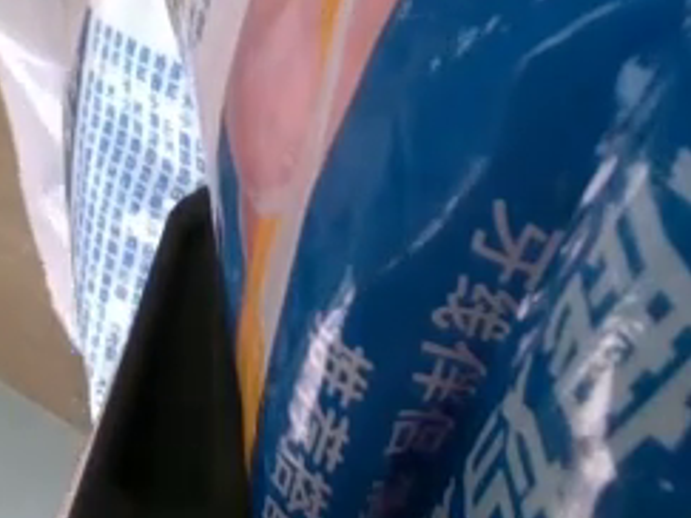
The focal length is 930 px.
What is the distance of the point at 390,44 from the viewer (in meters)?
0.064

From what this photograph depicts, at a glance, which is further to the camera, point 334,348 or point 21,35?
point 21,35

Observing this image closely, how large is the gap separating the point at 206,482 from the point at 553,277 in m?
0.038

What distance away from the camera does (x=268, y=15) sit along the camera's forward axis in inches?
3.02

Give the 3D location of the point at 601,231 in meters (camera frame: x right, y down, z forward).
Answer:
(0.014, -0.002, 0.055)

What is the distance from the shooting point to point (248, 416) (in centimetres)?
8.1

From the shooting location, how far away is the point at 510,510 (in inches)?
2.46

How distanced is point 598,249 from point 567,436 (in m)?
0.011

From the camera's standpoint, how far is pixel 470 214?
5.9 cm

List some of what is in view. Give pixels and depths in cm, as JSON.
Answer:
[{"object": "pouch", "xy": [666, 305], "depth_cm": 5.2}]

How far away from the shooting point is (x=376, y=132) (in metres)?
0.064

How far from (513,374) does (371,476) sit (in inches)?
0.56

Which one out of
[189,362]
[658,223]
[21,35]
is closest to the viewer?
[658,223]

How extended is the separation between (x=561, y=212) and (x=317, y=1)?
0.085 feet

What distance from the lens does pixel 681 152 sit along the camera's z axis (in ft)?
0.168

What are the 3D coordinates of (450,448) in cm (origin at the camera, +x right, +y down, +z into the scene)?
(0.7, 1.4, 6.8)

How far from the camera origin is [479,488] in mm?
65
